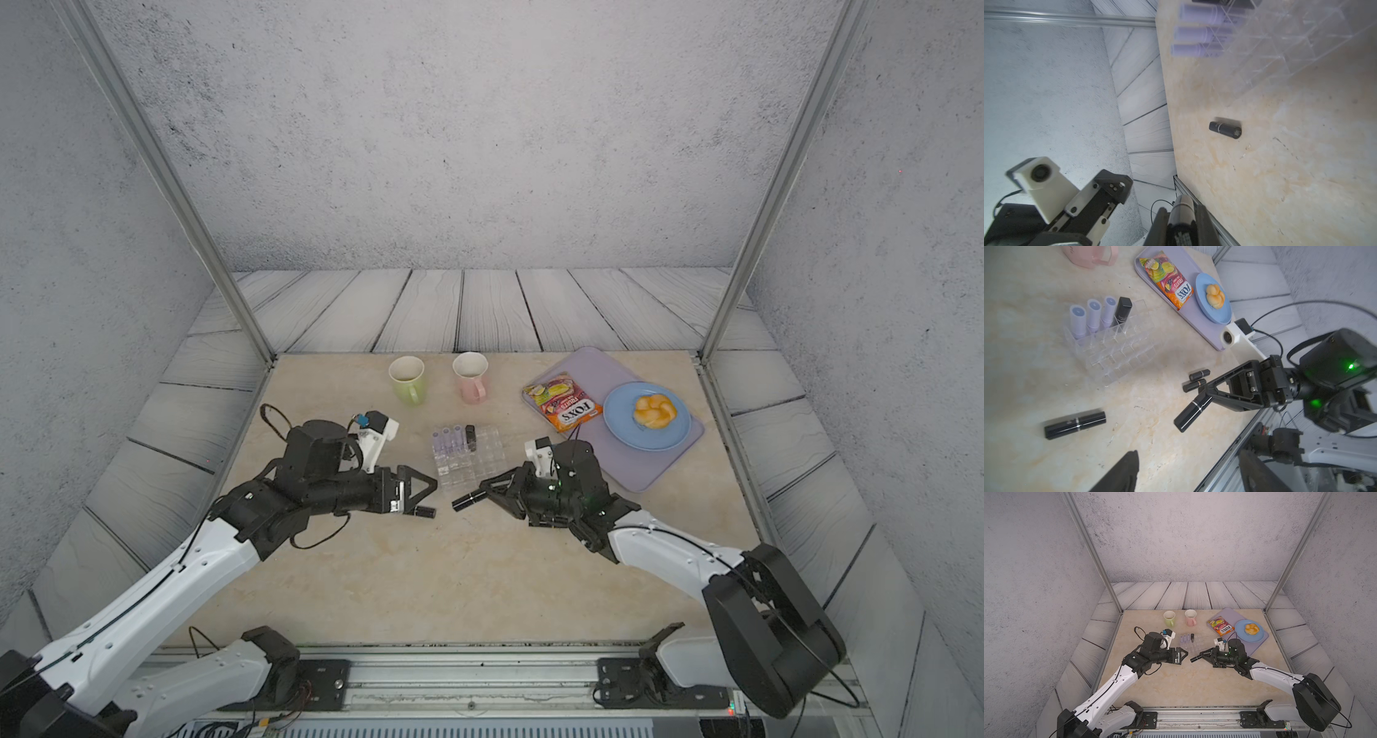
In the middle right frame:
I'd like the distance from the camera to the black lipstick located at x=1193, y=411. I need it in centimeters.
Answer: around 18.5 cm
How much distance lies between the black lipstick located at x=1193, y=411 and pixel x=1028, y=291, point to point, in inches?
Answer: around 12.7 in
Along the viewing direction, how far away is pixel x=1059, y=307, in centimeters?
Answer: around 24.6 cm
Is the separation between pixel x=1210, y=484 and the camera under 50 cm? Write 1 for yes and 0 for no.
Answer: 1
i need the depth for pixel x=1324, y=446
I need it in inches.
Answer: around 13.0 in
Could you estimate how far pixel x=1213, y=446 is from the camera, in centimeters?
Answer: around 38.6 cm
